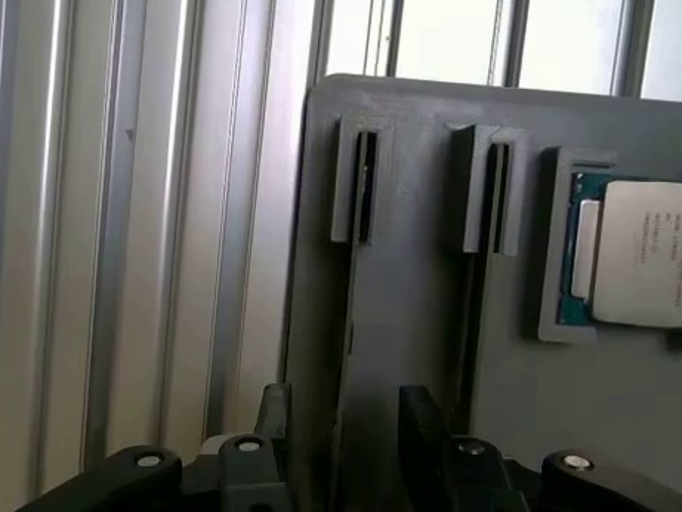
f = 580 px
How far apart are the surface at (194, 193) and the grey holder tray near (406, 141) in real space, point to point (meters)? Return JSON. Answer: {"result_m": 0.068}
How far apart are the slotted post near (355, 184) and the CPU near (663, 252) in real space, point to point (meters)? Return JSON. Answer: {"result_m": 0.091}
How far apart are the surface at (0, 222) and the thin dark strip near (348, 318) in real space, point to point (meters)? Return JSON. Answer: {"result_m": 0.116}
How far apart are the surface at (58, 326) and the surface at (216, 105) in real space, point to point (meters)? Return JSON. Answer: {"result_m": 0.088}
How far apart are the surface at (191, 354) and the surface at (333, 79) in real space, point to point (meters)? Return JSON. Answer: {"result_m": 0.099}
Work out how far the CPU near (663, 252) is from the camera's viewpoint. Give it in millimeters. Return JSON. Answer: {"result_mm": 173}
